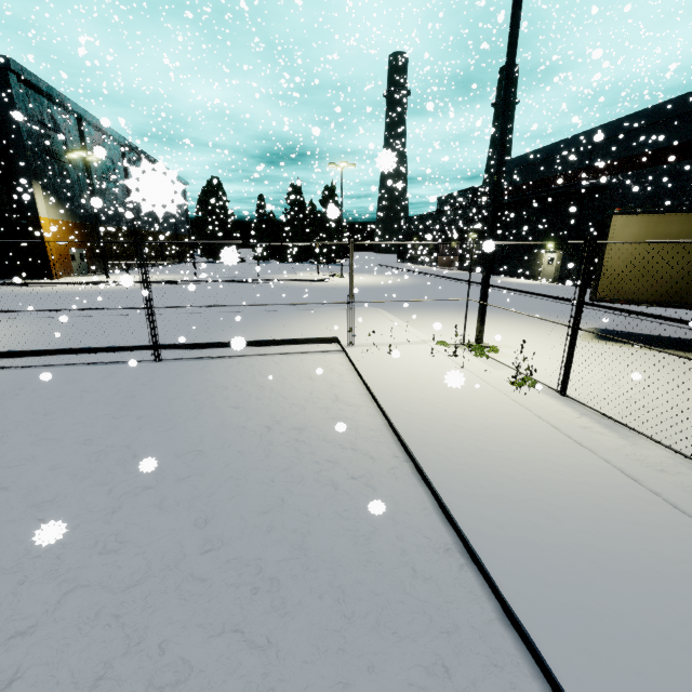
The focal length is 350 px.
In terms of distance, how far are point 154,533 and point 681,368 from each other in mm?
12247

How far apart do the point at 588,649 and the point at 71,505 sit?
520cm

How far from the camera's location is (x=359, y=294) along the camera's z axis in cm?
2273

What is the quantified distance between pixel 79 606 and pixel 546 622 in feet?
12.5

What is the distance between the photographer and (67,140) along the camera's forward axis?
108ft

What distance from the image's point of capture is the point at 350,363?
898 centimetres

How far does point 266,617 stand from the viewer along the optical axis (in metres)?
2.83

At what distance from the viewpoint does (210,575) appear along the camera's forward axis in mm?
3182

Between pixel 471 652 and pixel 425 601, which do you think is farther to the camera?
pixel 425 601

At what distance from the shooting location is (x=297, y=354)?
32.1 feet

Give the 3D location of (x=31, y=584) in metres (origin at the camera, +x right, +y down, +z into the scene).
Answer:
(-2.82, 2.14, 3.11)

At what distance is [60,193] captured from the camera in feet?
103

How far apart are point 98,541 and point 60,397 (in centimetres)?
477

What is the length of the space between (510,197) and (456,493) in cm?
3487

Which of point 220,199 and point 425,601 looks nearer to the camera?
point 425,601

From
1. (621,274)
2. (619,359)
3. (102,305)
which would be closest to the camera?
(619,359)

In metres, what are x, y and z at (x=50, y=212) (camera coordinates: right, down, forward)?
(-25.49, -11.51, 29.83)

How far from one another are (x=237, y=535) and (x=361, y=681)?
1771 millimetres

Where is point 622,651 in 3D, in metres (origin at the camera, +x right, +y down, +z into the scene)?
(1.98, 2.18, 2.47)

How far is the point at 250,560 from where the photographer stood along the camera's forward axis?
3.34 metres

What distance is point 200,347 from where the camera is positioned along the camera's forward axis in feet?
34.2

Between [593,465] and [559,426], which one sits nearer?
[593,465]

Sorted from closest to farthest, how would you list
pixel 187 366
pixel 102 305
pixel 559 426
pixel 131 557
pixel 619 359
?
pixel 131 557
pixel 559 426
pixel 187 366
pixel 619 359
pixel 102 305
